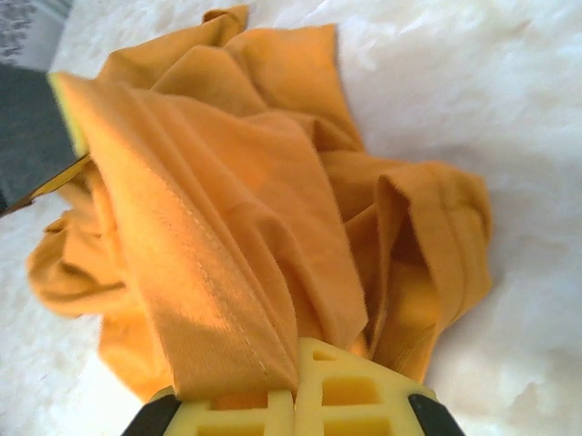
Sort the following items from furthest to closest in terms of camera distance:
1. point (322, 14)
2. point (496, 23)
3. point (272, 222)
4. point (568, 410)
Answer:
point (322, 14) → point (496, 23) → point (568, 410) → point (272, 222)

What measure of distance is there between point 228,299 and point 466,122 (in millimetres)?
177

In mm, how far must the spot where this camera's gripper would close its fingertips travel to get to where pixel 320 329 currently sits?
18

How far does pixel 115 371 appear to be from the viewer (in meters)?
0.278

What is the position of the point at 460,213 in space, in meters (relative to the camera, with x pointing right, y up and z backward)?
(0.074, 0.004, -0.155)

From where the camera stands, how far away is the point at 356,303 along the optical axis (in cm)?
13.0

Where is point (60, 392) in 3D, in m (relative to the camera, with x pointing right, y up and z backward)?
(-0.224, -0.166, -0.343)

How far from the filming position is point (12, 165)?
0.141m

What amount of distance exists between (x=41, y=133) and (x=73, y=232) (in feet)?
0.734

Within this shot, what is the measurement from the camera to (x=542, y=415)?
14.3cm

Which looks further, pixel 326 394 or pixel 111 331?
pixel 111 331

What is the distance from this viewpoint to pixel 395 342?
0.169 meters

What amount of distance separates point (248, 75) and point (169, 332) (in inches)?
8.98

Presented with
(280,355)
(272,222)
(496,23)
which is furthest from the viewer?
(496,23)

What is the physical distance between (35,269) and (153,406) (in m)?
0.352

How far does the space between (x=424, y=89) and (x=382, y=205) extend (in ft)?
0.316

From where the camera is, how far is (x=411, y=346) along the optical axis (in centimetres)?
16.4

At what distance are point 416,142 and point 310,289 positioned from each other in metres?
0.135

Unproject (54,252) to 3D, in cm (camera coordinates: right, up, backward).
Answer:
(-22.9, -2.9, -34.3)

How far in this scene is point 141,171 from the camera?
0.081 m

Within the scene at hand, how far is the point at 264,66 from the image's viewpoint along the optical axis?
25.7 cm

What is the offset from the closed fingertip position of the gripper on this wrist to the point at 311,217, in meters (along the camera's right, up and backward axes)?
(0.008, 0.037, -0.051)

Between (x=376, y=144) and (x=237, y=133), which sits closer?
(x=237, y=133)

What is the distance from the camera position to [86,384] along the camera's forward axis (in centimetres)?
32.2

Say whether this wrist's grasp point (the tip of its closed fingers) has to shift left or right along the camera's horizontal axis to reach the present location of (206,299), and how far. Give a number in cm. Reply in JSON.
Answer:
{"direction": "left", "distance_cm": 1.7}

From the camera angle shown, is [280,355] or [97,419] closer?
[280,355]

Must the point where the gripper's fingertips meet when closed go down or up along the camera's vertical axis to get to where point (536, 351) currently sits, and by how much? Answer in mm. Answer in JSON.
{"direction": "down", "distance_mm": 20}
